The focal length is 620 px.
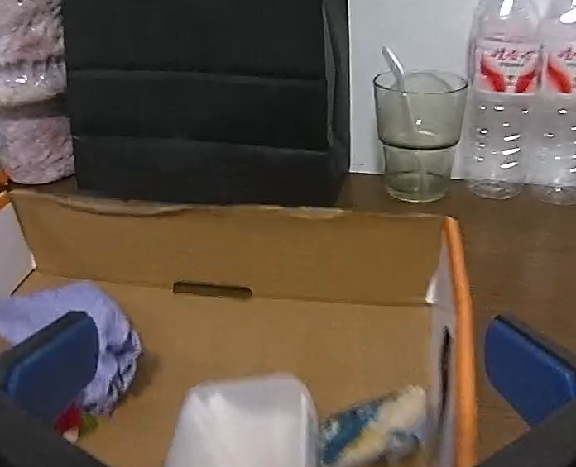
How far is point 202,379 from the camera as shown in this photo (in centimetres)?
37.1

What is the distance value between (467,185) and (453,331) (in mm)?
305

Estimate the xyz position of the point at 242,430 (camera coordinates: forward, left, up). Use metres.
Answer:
(0.275, 0.021, -0.091)

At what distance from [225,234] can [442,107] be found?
0.23 meters

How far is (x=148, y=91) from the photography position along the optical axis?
1.754ft

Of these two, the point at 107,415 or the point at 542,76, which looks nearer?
the point at 107,415

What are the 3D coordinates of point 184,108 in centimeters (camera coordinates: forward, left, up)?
(53.3, 9.2, 11.0)

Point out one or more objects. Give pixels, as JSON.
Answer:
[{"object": "purple pouch", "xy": [110, 338]}]

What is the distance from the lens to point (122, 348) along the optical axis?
348mm

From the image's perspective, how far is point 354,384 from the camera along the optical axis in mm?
361

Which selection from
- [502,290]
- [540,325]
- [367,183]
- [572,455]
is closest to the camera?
[572,455]

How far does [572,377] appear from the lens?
96mm

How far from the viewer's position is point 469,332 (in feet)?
0.93

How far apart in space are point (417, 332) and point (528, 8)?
301 mm

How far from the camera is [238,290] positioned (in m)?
0.45

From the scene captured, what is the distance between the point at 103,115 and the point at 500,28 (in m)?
0.37

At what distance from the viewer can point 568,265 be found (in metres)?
0.46

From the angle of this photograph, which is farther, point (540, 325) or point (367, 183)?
point (367, 183)
